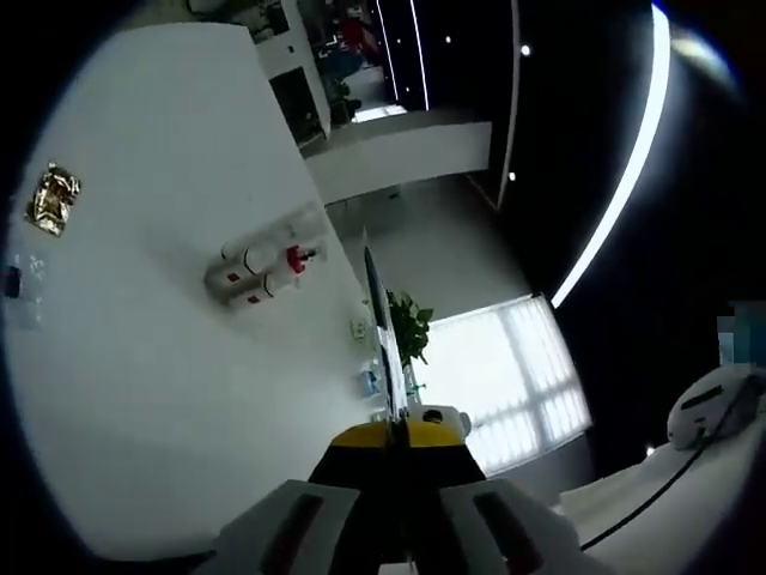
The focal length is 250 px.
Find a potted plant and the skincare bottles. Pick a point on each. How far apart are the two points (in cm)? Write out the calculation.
Potted plant: at (411, 325), depth ≈ 115.3 cm
Skincare bottles: at (259, 271), depth ≈ 29.0 cm
Offset across the image ≈ 28.7 cm
Depth offset = 115.3 - 29.0 = 86.3 cm
Distance = √(offset across the image² + depth offset²) = √(28.7² + 86.3²) = 90.9 cm
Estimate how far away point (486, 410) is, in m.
2.207
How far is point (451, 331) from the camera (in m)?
2.637
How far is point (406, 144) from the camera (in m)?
2.345
